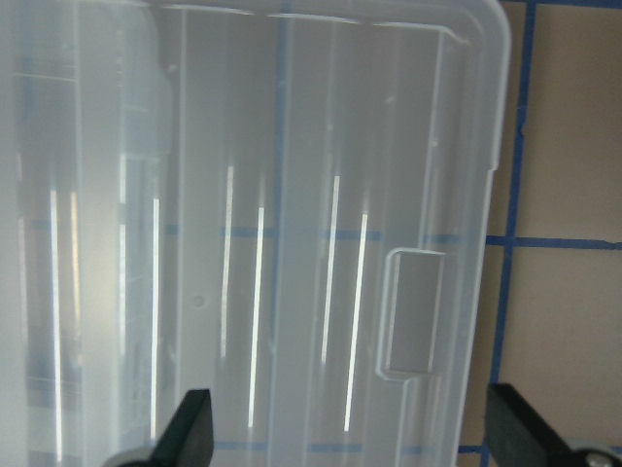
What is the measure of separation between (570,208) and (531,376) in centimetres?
18.7

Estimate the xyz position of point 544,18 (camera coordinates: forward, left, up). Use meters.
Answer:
(0.436, -0.224, 0.208)

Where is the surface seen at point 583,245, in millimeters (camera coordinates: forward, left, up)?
(474, -284, -13)

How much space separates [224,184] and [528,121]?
1.016 feet

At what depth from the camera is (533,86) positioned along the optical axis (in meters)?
0.446

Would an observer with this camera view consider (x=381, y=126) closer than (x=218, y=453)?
Yes

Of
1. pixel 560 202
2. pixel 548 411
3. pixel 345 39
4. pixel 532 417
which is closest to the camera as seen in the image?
pixel 532 417

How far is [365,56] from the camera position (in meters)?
0.435

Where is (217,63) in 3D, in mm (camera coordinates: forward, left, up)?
(429, 91, 161)

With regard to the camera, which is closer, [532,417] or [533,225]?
[532,417]

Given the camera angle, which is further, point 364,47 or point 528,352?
point 528,352

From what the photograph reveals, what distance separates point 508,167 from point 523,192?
0.098 ft

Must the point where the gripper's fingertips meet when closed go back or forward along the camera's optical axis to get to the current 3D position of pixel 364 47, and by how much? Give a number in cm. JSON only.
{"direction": "forward", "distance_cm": 27.3}

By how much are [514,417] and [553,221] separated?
0.401m

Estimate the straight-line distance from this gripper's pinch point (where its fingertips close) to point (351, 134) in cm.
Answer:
32.7

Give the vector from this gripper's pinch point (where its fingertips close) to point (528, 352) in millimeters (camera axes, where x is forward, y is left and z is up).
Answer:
(332, -223, -72)

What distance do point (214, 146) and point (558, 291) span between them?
1.277 ft

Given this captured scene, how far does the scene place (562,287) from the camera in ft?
1.580

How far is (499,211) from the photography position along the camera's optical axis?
18.33 inches

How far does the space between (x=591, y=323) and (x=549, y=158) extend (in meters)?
0.188

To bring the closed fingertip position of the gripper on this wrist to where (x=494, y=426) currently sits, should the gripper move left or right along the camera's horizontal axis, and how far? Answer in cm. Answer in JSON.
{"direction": "right", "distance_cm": 4.4}

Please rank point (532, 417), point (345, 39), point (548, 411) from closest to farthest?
point (532, 417)
point (345, 39)
point (548, 411)

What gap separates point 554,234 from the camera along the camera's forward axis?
0.472m

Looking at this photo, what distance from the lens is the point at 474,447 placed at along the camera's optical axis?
1.669ft

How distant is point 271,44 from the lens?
1.409ft

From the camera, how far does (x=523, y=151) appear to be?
1.496 ft

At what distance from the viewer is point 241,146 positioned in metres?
0.444
